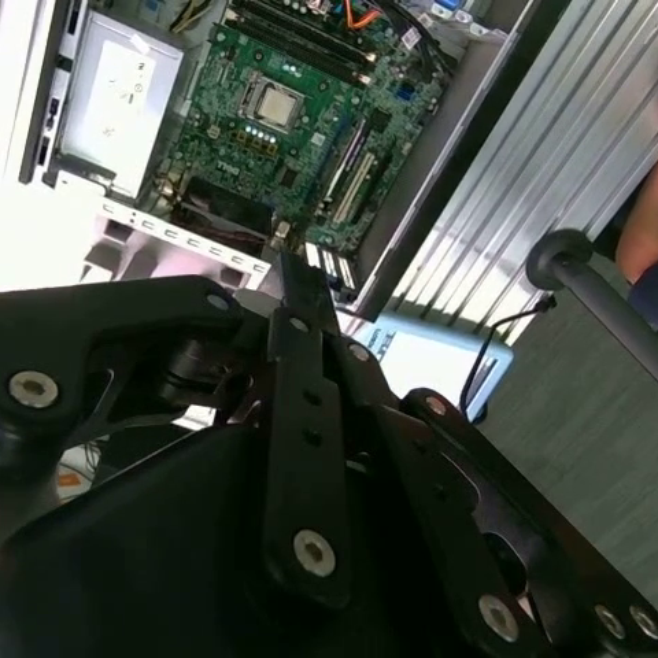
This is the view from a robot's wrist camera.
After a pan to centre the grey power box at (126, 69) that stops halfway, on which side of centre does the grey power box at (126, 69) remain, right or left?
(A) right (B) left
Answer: (B) left
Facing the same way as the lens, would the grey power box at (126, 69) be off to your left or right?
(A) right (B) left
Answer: (B) left
